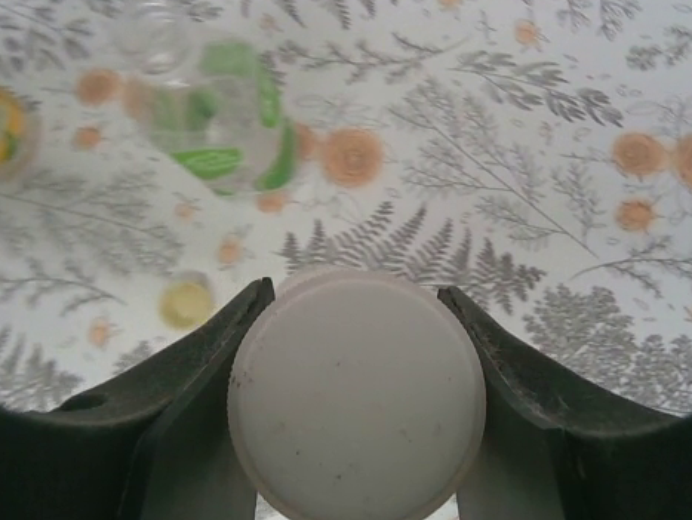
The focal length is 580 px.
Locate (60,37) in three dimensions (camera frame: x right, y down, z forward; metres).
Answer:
(-0.207, -0.161, 0.415)

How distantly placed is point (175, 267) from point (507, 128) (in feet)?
0.744

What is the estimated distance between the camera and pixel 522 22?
0.369 metres

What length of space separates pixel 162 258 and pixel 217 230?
0.129 ft

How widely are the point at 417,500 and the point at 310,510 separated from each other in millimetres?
17

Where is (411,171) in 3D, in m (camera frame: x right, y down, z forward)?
(0.041, -0.056, 0.362)

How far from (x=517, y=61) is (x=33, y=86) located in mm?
336

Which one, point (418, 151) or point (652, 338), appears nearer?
point (652, 338)

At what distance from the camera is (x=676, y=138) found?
0.343 m

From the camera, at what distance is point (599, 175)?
346 mm

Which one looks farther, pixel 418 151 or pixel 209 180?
pixel 418 151

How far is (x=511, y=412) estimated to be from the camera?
77mm

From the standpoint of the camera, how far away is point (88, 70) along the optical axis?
407 millimetres

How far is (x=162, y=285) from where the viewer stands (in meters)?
0.371

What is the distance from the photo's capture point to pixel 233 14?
0.399 metres

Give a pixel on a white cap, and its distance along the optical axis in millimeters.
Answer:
(357,406), 94 millimeters

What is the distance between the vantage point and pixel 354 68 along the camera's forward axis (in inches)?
14.94

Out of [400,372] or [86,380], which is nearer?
[400,372]
